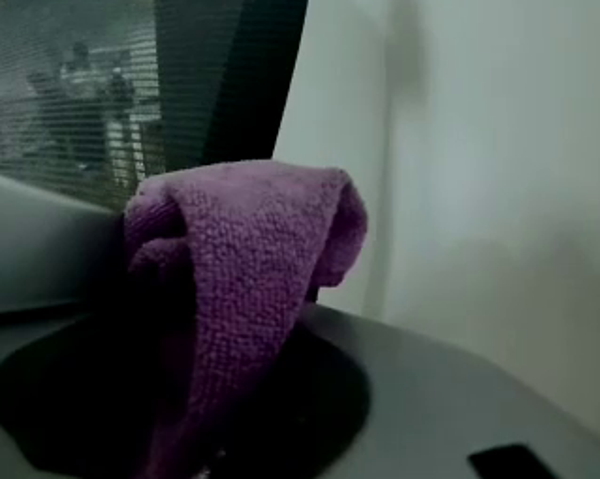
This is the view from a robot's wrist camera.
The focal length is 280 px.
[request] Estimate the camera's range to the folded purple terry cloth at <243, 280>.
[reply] Approx. 7.3 centimetres.
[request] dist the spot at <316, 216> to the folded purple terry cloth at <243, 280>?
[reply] Approx. 2.9 centimetres.
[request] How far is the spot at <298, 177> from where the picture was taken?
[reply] Approx. 9.0 centimetres.
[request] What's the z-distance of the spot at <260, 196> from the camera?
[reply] Approx. 8.2 centimetres.
